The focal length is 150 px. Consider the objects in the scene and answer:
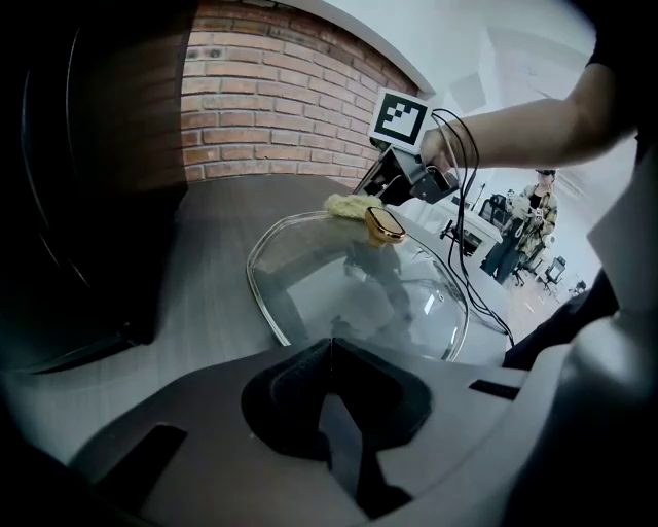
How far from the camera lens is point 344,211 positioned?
249 millimetres

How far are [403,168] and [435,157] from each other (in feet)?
0.18

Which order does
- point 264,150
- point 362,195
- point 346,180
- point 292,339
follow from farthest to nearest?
1. point 346,180
2. point 264,150
3. point 362,195
4. point 292,339

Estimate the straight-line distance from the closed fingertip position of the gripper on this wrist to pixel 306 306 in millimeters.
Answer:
52

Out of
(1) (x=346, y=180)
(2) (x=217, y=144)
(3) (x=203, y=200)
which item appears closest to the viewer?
(3) (x=203, y=200)

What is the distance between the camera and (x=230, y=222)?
0.802ft

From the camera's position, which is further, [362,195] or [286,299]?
[362,195]

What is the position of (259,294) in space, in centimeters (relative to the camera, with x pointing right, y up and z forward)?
(-7.2, -3.4, 14.9)

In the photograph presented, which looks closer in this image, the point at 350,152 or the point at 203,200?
the point at 203,200

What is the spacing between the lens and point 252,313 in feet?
0.44

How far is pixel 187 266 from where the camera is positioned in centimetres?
15.6

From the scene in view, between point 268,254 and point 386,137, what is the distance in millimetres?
208

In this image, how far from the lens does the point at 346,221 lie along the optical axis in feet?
1.04

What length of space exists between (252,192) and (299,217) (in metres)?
0.20

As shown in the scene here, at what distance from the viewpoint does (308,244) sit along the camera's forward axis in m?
0.23

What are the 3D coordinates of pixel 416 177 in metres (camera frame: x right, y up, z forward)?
(0.113, 0.108, 0.171)

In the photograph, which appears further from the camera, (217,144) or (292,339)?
(217,144)

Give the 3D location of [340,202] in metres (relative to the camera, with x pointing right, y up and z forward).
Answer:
(0.018, 0.097, 0.244)

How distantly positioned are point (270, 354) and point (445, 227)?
2032mm

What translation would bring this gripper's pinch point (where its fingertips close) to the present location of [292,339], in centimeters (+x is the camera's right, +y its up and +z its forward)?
(-4.0, -1.3, 1.2)

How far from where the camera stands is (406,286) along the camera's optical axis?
0.20 metres

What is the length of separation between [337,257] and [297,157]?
22.97 inches

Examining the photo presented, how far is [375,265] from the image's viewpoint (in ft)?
0.73

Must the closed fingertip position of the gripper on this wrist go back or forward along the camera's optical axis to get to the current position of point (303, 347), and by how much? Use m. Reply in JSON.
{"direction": "back", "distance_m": 0.022}

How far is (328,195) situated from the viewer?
17.71 inches

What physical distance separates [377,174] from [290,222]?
165 mm

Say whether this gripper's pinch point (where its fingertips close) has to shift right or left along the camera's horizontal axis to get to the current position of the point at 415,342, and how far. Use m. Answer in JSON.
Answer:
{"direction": "right", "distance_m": 0.079}
